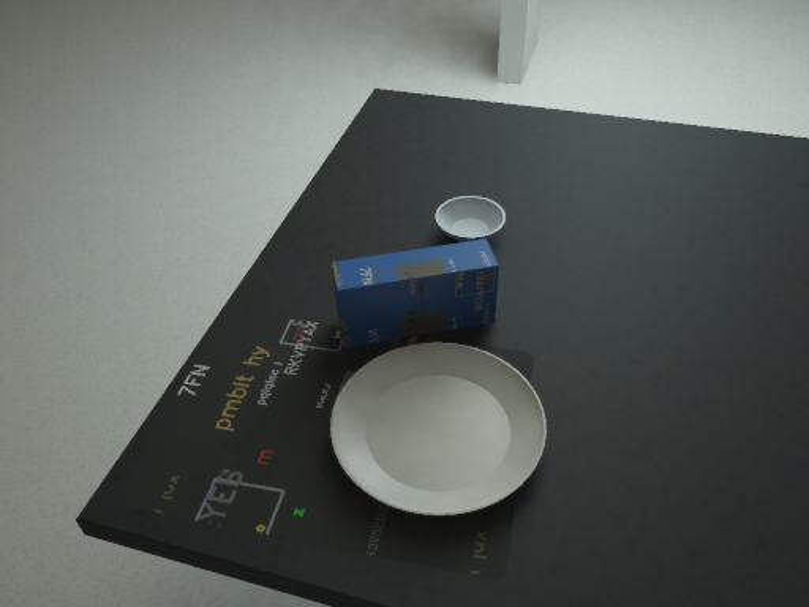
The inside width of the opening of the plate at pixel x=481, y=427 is 201 mm.
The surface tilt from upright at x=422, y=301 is 0°.
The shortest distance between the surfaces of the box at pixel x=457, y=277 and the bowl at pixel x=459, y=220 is 75 mm.
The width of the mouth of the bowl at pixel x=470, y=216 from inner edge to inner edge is 81 mm.
